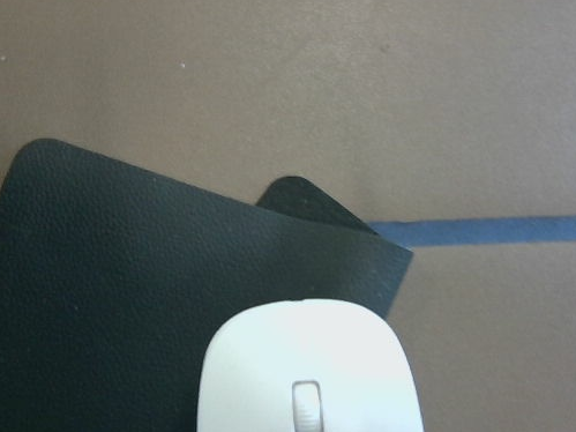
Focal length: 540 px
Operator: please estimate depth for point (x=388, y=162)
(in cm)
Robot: About 20.9 cm from the camera.
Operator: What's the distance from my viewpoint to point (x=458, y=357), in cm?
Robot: 19.6 cm or so.
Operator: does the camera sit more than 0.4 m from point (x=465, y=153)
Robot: No
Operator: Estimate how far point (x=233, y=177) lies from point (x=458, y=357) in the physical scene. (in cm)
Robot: My estimate is 10.6 cm.
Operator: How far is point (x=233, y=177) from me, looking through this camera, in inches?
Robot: It's about 7.8 in away.
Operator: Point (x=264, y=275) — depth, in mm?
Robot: Roughly 191 mm from the viewpoint.
